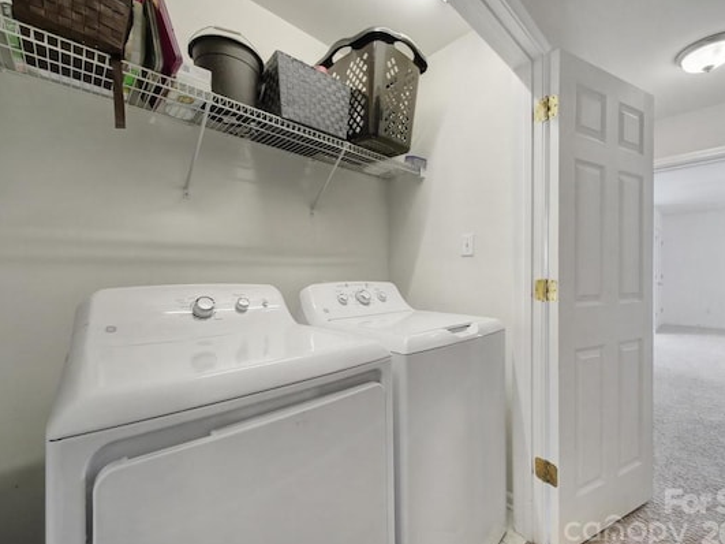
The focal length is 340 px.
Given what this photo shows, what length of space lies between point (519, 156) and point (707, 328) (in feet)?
26.0

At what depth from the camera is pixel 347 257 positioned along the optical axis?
1939 mm

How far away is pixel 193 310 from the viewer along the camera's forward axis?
106 centimetres

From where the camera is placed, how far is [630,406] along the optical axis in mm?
1583

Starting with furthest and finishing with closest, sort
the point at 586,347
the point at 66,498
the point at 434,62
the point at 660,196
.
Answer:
1. the point at 660,196
2. the point at 434,62
3. the point at 586,347
4. the point at 66,498

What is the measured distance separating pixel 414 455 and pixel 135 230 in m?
1.26

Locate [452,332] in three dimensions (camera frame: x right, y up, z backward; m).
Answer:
(0.31, -0.21, -1.15)

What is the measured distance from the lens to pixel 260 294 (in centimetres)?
123

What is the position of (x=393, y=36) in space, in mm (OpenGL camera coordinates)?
(134, 995, -1451)

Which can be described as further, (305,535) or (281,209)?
(281,209)

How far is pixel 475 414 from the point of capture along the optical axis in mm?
1222

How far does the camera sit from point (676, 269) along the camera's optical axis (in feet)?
22.6

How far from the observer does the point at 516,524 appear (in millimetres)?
1476

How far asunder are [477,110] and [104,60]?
153 cm

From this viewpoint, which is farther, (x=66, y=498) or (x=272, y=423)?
(x=272, y=423)

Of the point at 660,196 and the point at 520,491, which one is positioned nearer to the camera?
the point at 520,491

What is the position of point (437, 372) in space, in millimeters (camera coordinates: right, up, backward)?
(241, -321, -1079)

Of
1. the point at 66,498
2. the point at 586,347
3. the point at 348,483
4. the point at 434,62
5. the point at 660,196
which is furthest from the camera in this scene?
the point at 660,196

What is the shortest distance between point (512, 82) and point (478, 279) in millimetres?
910

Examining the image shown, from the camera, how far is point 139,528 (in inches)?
21.7

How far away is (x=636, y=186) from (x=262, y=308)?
5.90 feet

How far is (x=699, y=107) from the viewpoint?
7.92 feet

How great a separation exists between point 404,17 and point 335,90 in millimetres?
685
